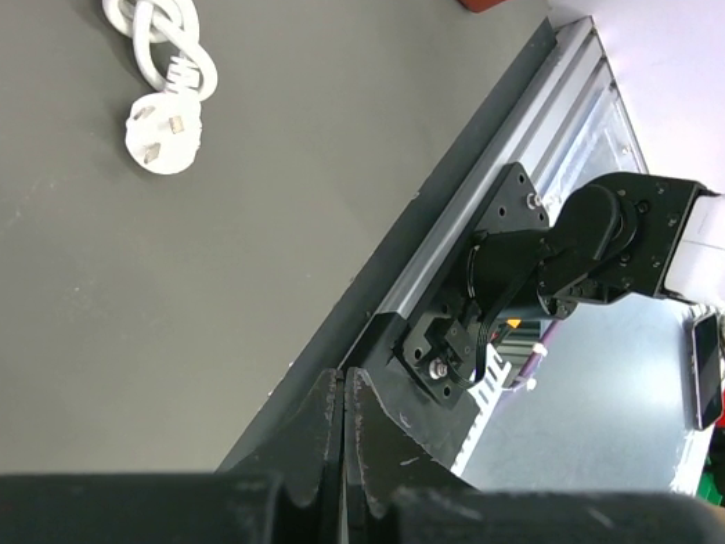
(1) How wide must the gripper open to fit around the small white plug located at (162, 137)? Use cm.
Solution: For the small white plug located at (162, 137), the width is 3.1 centimetres.
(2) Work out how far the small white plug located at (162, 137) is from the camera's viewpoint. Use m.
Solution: The estimated depth of the small white plug located at (162, 137) from the camera is 0.233 metres.
